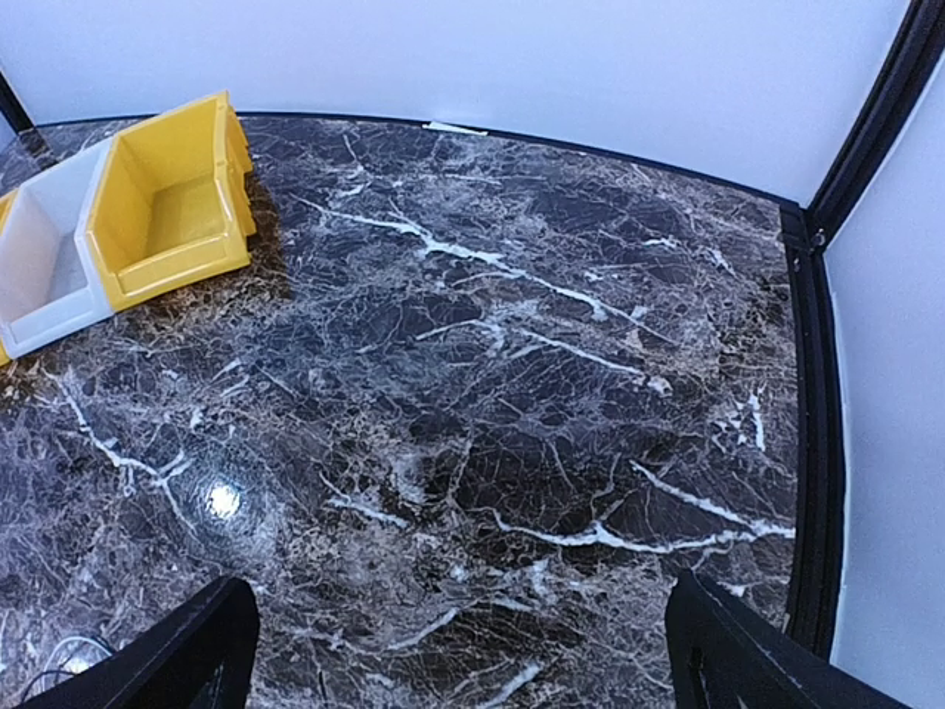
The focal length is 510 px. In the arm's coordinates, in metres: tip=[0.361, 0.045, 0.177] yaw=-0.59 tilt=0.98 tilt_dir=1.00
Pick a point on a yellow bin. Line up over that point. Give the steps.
Yellow bin: at (172, 225)
Where the gripper would land: (470, 622)
Gap right in the picture ≈ -0.265 m
Gap up in the picture ≈ 0.302 m
Picture right, in the arm's axes = (cos(yaw), sin(yaw)) = (cos(-0.59), sin(-0.59)) = (0.831, -0.556)
Picture up, in the arm's axes = (-sin(yaw), cos(yaw)) = (0.556, 0.831)
Move = gap right · picture right + gap up · picture up = -0.265 · (0.831, -0.556) + 0.302 · (0.556, 0.831) = (-0.052, 0.398) m
Goal = tip + move = (0.361, 0.045) + (-0.052, 0.398) = (0.309, 0.443) m
Length of the move = √((-0.052)² + 0.398²) = 0.401 m
Lined up already (within 0.02 m)? 0.401 ≥ 0.02, so no
